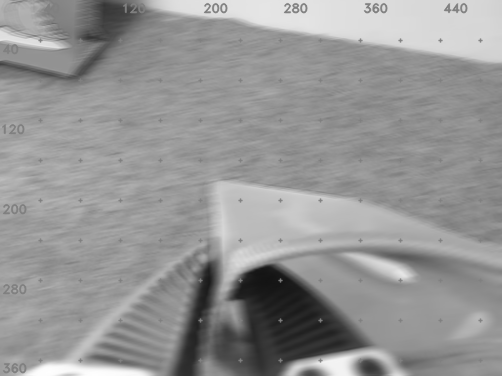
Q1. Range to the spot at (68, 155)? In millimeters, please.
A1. 320

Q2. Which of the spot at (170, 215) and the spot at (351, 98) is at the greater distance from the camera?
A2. spot at (351, 98)

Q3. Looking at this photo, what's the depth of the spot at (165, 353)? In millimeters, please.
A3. 81

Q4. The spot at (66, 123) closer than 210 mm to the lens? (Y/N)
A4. N

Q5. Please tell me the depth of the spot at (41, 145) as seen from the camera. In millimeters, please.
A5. 325

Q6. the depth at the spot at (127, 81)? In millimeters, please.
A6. 379

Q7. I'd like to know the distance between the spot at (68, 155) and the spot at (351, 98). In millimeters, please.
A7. 277

